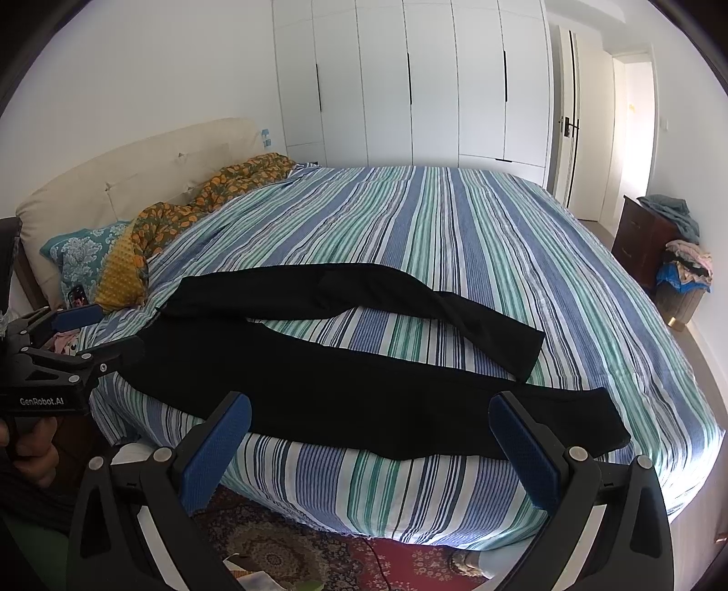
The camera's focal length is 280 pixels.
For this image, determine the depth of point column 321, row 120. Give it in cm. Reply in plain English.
The depth of point column 321, row 120 is 205.2 centimeters.
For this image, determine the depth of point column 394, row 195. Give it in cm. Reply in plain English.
The depth of point column 394, row 195 is 109.4 centimeters.
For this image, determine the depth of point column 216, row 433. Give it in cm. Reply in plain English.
The depth of point column 216, row 433 is 8.3 centimeters.
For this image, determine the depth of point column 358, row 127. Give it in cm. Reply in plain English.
The depth of point column 358, row 127 is 204.4 centimeters.
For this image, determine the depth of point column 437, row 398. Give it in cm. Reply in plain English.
The depth of point column 437, row 398 is 33.8 centimeters.
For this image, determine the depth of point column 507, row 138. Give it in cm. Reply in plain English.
The depth of point column 507, row 138 is 181.1 centimeters.
